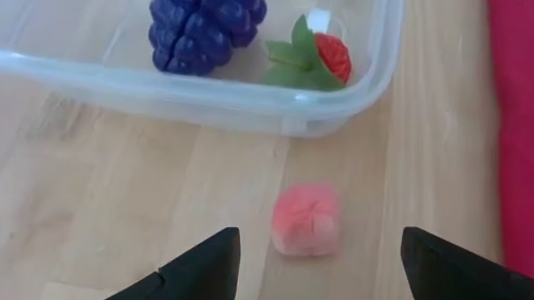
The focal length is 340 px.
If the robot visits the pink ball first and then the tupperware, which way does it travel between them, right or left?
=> Left.
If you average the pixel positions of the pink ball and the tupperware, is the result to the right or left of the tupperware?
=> Right.
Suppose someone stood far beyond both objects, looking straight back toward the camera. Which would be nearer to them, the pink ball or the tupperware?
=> The tupperware.
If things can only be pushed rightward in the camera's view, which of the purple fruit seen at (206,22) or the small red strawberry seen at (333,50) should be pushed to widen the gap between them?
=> The small red strawberry.
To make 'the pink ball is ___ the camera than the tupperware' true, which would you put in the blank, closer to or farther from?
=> Closer to.
